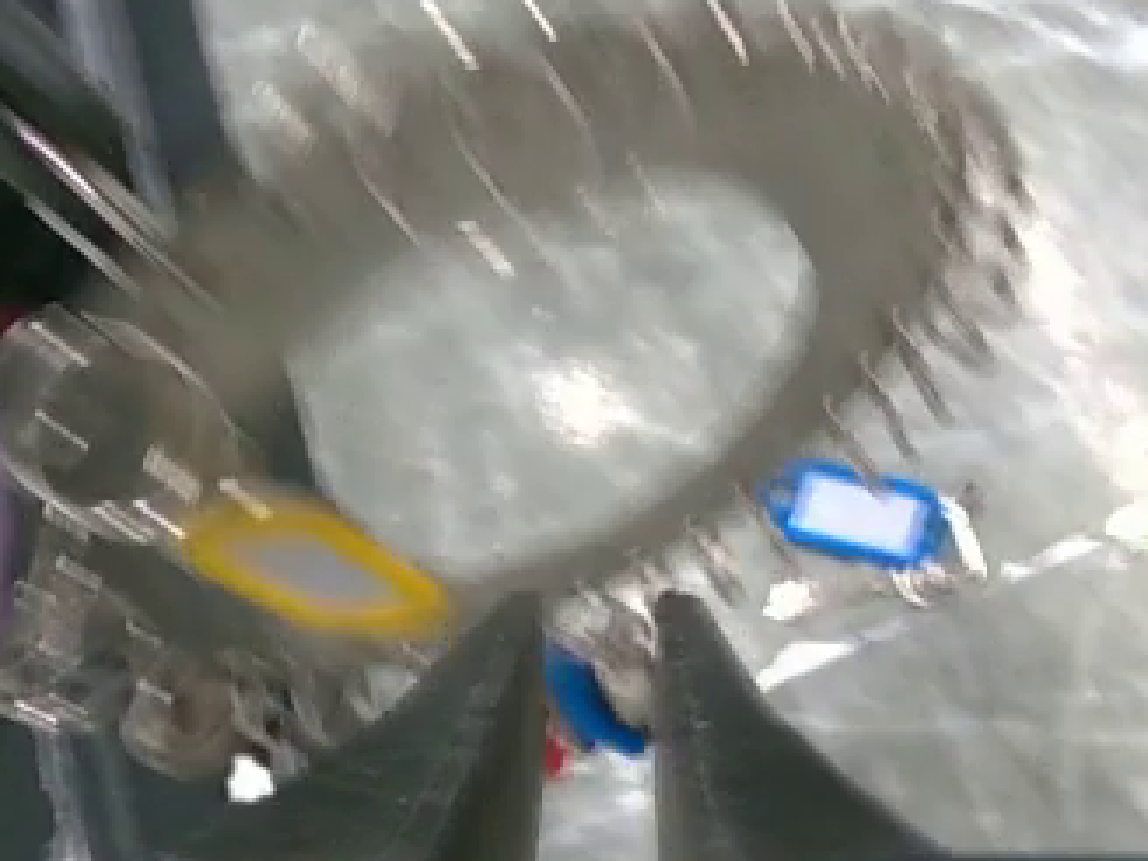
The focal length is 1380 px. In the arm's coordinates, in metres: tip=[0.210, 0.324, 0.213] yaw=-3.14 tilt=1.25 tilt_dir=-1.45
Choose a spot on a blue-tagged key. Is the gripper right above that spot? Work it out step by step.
Blue-tagged key: pixel (852, 519)
Going straight down, the gripper lands at: (911, 801)
Error right in the image ≈ -0.011 m
Error up in the image ≈ 0.070 m
Image right, in the arm's axes = (cos(yaw), sin(yaw)) = (cos(-3.14), sin(-3.14)) = (-1.000, -0.002)
Image up, in the arm's axes = (-sin(yaw), cos(yaw)) = (0.002, -1.000)
Move = error right · image right + error up · image up = -0.011 · (-1.000, -0.002) + 0.070 · (0.002, -1.000) = (0.011, -0.070) m
Target = tip + move = (0.210, 0.324) + (0.011, -0.070) = (0.221, 0.254) m
Length of the move = √(0.011² + (-0.070)²) = 0.071 m
Lined up (within 0.02 m)? 0.071 ≥ 0.02, so no
